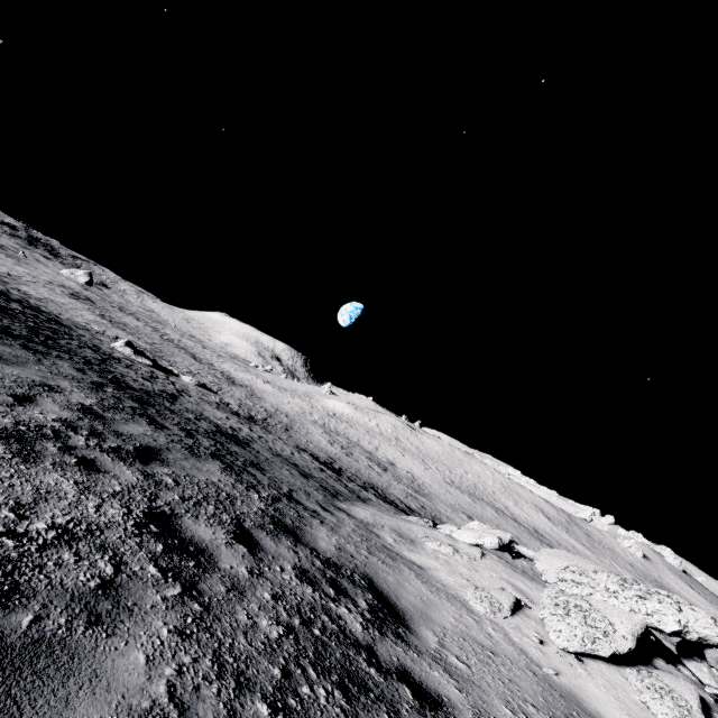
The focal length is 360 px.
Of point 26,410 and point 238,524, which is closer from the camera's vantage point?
point 238,524

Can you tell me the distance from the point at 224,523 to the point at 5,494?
215 cm

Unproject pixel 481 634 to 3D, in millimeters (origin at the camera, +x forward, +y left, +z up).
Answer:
(4859, -1663, -3728)

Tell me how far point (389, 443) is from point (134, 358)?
4660cm

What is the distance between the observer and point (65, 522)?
2859mm

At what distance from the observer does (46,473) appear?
3.47m

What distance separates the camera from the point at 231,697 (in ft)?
6.82

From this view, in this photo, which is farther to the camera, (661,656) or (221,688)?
(661,656)

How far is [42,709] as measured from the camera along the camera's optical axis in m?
1.54

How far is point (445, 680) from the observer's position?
3381 millimetres

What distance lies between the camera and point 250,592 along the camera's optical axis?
3.22m

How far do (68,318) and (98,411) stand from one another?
3889cm

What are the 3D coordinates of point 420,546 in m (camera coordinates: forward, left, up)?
(7.98, -1.36, -4.18)

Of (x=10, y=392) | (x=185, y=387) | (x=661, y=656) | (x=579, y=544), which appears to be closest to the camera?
(x=10, y=392)

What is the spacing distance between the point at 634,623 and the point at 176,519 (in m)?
7.19

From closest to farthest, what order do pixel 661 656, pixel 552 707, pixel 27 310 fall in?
pixel 552 707
pixel 661 656
pixel 27 310

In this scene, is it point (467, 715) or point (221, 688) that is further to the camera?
point (467, 715)

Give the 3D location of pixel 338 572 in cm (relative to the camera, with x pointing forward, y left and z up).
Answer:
(468, 27, -278)

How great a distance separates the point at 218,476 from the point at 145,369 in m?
23.0

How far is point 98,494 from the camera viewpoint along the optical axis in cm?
357

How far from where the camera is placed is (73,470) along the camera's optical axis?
3.82 m

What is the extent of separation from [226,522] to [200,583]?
1525mm

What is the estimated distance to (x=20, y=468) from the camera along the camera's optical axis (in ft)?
11.0
